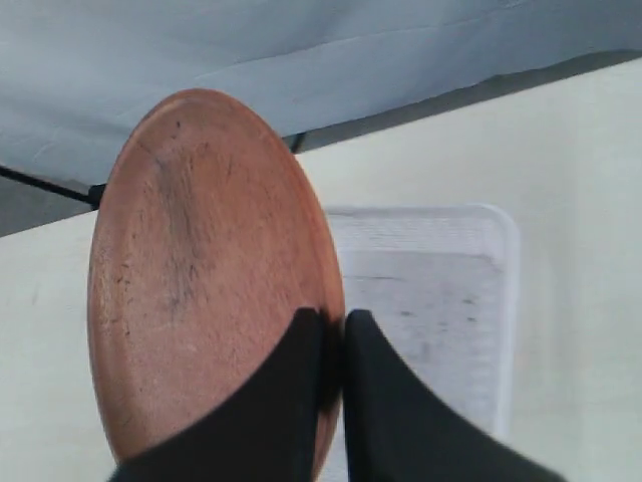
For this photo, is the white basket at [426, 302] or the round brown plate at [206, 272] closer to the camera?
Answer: the round brown plate
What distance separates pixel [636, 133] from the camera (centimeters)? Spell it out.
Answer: twenty-nine centimetres
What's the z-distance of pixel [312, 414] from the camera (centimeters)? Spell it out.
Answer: seven centimetres
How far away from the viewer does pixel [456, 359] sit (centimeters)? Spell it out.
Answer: thirty centimetres
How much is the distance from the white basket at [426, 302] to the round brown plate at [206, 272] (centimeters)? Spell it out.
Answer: eighteen centimetres
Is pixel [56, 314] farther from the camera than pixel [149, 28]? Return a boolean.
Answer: false
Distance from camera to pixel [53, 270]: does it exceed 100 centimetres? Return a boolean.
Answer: false
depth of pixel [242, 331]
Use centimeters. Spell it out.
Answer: sixteen centimetres
